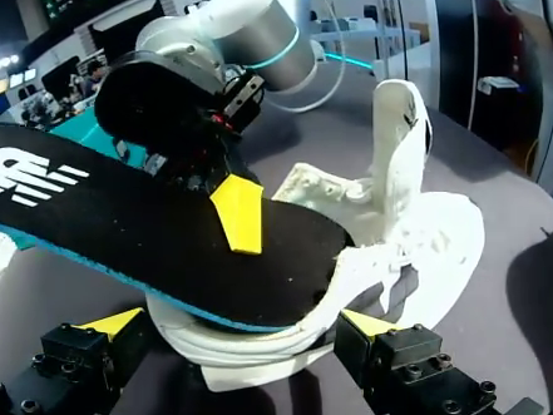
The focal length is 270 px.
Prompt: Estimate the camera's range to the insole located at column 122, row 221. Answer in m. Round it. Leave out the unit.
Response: 0.09

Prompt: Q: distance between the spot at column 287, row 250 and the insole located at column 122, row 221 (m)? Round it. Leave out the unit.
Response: 0.09

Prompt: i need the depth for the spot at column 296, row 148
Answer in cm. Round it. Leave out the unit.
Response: 43

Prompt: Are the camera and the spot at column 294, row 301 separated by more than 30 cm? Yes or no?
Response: no

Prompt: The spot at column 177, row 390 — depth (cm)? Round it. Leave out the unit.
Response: 17

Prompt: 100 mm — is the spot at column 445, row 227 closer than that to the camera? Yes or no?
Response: no

